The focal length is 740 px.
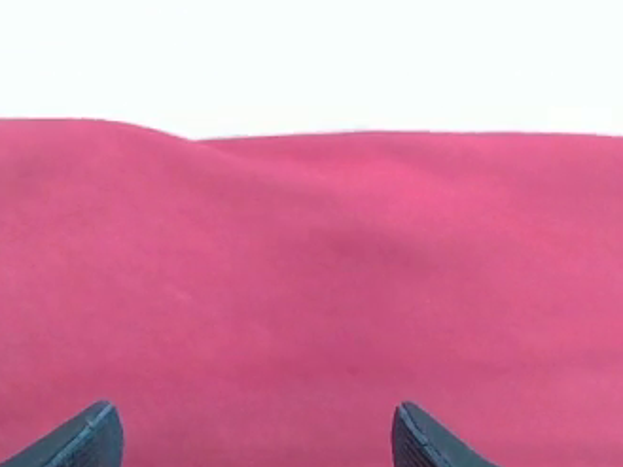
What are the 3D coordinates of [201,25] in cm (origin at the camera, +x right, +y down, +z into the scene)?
(-4.0, -7.3, 27.3)

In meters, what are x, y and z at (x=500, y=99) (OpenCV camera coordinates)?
(0.070, -0.049, 0.285)

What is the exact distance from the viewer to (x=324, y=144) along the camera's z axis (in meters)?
0.27

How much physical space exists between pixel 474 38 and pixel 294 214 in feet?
0.31

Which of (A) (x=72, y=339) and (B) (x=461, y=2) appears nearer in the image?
(A) (x=72, y=339)

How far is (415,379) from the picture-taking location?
0.855 feet

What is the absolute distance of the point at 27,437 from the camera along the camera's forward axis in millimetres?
242

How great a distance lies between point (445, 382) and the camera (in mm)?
262

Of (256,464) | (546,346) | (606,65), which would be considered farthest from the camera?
(606,65)

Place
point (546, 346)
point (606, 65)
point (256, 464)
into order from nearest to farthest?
point (256, 464) < point (546, 346) < point (606, 65)

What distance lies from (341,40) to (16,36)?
0.12 m

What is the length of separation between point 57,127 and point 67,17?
40mm

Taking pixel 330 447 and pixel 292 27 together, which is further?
pixel 292 27

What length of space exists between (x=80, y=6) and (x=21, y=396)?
138 mm

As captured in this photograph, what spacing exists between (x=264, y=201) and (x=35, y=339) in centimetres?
9.3

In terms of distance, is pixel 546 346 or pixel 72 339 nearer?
pixel 72 339

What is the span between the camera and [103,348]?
25.0 cm

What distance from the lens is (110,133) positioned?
259 mm

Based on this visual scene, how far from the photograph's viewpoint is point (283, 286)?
0.858ft

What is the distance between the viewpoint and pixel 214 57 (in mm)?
272

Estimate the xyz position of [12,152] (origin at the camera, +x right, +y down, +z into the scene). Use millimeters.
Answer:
(-103, -28, 256)

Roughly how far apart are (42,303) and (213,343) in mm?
60

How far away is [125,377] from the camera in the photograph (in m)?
0.25
